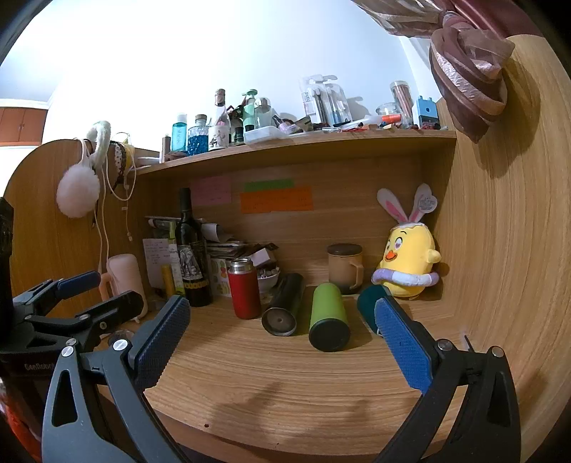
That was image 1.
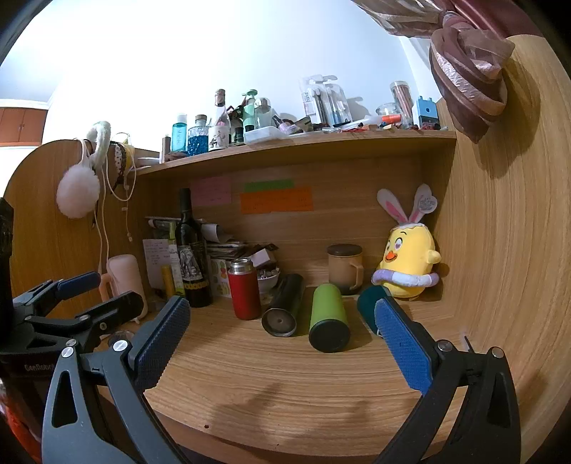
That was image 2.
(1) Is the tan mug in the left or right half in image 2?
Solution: left
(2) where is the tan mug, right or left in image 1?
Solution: left
